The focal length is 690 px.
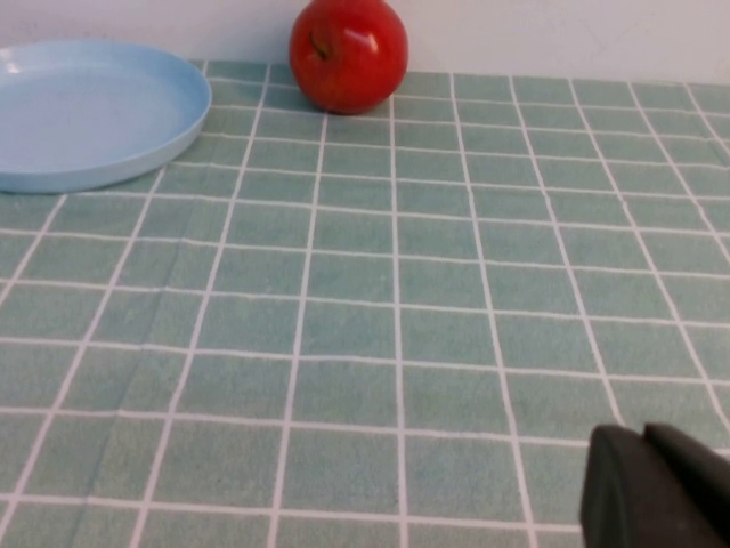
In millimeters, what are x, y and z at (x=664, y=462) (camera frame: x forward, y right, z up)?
(97, 43, -25)

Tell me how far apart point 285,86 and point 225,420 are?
0.919ft

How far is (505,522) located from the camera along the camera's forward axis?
0.850 ft

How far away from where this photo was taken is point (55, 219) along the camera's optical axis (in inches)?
14.29

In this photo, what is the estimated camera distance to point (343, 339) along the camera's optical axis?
31.8 centimetres

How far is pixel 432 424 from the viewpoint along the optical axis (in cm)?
28.8

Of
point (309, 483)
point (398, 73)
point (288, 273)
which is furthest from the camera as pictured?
point (398, 73)

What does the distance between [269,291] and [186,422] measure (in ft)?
0.27

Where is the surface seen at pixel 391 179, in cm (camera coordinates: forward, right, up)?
(41.3, 2.2, 6.1)

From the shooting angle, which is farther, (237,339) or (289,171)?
(289,171)

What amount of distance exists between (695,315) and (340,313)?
0.18 metres

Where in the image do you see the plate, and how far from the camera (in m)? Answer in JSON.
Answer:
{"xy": [80, 109], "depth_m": 0.439}

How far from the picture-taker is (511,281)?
0.36 metres

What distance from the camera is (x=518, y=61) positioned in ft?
1.70

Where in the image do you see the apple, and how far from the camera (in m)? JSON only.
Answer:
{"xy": [348, 55], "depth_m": 0.426}

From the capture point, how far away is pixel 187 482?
0.854 feet

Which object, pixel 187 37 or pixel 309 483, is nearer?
pixel 309 483

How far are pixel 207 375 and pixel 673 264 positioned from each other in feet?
0.83

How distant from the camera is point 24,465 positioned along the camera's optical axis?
261 millimetres
